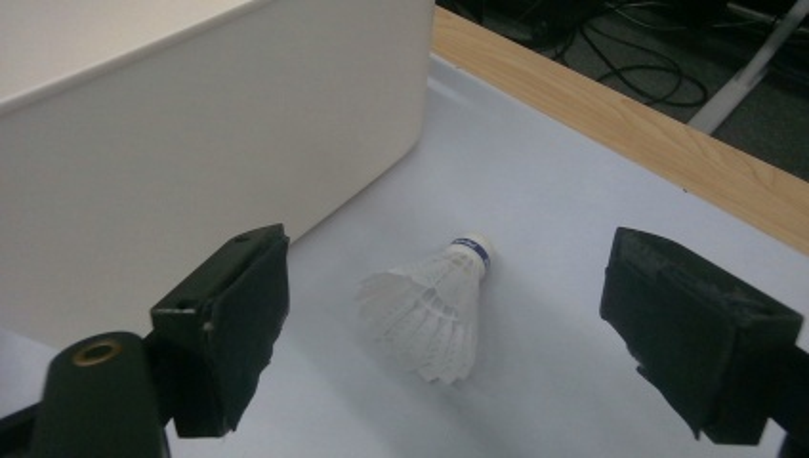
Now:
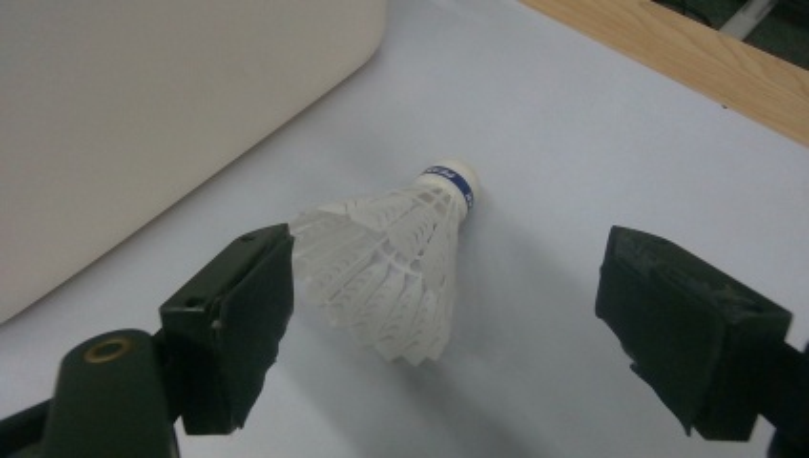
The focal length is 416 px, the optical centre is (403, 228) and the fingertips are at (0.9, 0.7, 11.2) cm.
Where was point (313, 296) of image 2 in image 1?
[372, 332]
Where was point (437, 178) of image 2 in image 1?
[464, 247]
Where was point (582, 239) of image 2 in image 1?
[579, 295]
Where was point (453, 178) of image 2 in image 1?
[475, 247]
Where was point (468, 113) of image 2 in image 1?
[485, 196]
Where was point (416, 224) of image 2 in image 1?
[449, 280]
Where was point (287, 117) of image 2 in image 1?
[346, 202]
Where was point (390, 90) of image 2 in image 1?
[425, 178]
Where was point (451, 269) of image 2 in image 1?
[475, 314]
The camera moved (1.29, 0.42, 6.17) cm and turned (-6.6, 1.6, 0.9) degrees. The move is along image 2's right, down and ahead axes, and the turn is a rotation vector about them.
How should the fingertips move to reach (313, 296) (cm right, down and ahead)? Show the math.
In image 1: (372, 332)
Lens distortion: small
Without the rotation = (372, 332) rotated by (6.6, -1.6, -0.9) degrees = (362, 283)
Parallax in x = 362 - 313 = 49 px
Pixels from centre = 362 - 403 = -41 px
Depth = (focal length × move right - pixels from centre × move ahead) / parallax = (416 × 1.29 - (-41) × 6.17) / 49 = (536.64 - (-252.97)) / 49 = 789.61 / 49 = 16.1 cm
Right of the camera = (x - centre x) × depth / focal length = (313 - 403) × 16.1 / 416 = -3.5 cm
Down from the camera = (y - centre y) × depth / focal length = (296 - 228) × 16.1 / 416 = 2.6 cm
From the fingertips = (right, down, depth) - fingertips = (-3.5, 2.6, 16.1) - (0.9, 0.7, 11.2) = (-4.4, 1.9, 4.9) cm
If I closed now, would that point be between the fingertips? no
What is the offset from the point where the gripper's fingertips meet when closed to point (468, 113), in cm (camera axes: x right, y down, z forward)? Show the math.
In image 1: (485, 196)
Lens distortion: small
Without the rotation = (485, 196) rotated by (6.6, -1.6, -0.9) degrees = (473, 146)
Parallax in y = 146 - 113 = 33 px
Pixels from centre = 146 - 228 = -82 px
Depth = (focal length × move down - pixels from centre × move ahead) / parallax = (416 × 0.42 - (-82) × 6.17) / 33 = (174.72 - (-505.94)) / 33 = 680.66 / 33 = 20.6 cm
Right of the camera = (x - centre x) × depth / focal length = (468 - 403) × 20.6 / 416 = 3.2 cm
Down from the camera = (y - centre y) × depth / focal length = (113 - 228) × 20.6 / 416 = -5.7 cm
From the fingertips = (right, down, depth) - fingertips = (3.2, -5.7, 20.6) - (0.9, 0.7, 11.2) = (2.3, -6.4, 9.4) cm
If I closed now, would that point be between the fingertips? no
